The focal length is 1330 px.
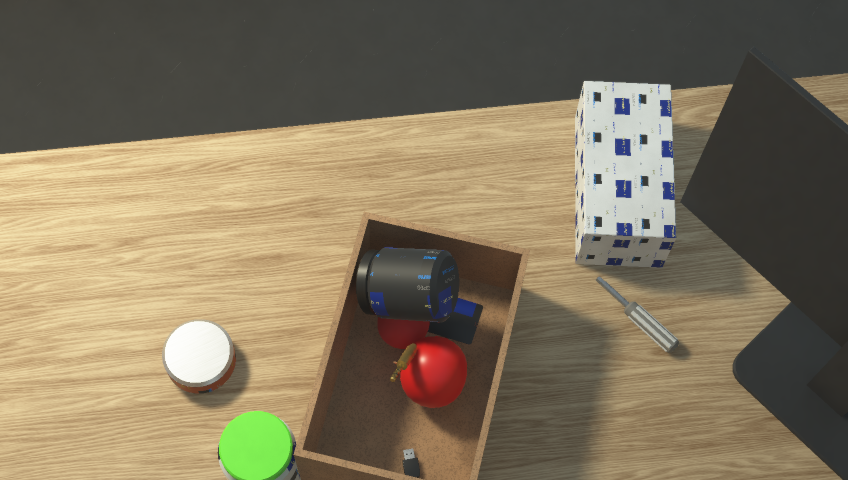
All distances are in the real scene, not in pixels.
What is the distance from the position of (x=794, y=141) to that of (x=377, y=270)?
47.8 cm

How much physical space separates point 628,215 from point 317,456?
471mm

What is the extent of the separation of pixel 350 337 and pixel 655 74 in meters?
1.196

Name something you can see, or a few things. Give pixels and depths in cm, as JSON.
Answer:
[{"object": "can", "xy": [199, 356], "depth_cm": 157.7}, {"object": "box", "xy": [624, 175], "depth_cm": 161.2}]

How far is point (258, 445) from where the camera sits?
1.452m

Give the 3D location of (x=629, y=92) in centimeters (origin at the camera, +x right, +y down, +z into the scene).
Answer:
(25.7, -18.4, 165.8)

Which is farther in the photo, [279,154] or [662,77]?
[662,77]

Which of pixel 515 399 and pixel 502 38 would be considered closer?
pixel 515 399

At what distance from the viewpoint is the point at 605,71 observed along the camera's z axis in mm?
2594

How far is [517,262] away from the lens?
1568mm

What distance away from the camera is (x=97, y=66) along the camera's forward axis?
258.3 cm

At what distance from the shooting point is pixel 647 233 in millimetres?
1582

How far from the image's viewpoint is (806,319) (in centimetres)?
163.3

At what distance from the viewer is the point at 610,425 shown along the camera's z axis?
1.586 m

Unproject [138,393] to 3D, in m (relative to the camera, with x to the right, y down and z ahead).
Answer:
(-0.343, 0.184, 1.594)

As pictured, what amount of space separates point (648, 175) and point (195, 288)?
0.574 metres

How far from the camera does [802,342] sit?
1621 millimetres

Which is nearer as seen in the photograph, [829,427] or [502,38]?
[829,427]
